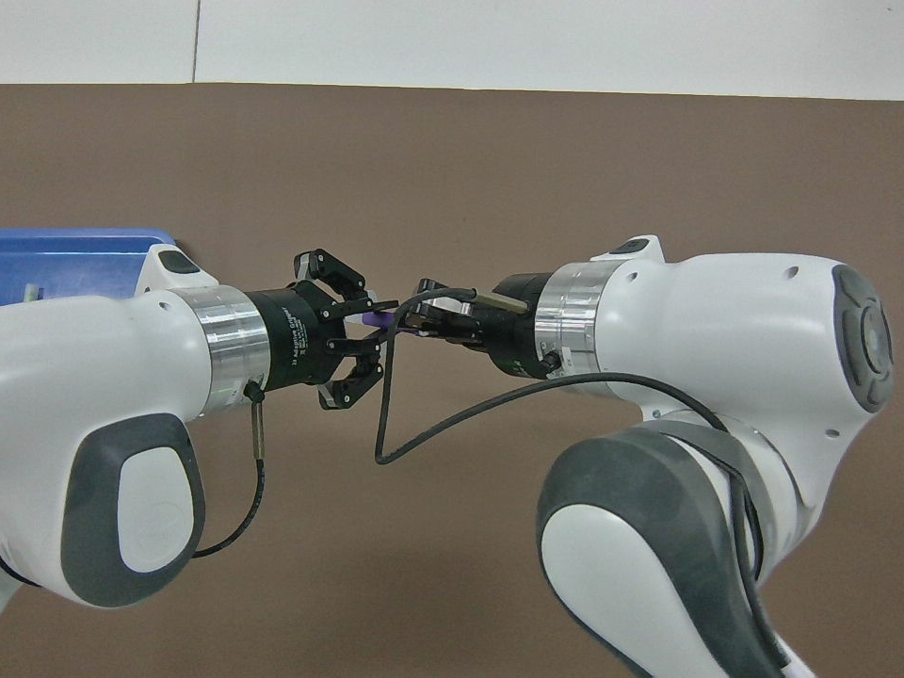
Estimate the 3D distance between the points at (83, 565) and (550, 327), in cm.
29.1
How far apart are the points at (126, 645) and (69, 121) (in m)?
0.722
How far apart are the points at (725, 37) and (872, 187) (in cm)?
30.5
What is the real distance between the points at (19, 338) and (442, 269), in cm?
61.2
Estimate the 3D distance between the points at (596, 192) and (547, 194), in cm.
7.0
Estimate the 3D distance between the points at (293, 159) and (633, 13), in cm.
54.7
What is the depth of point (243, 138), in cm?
92.6
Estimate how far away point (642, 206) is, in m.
0.919
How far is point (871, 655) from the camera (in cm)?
82.4
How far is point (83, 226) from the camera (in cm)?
89.1
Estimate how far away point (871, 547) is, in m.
0.850
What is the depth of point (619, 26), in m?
0.955
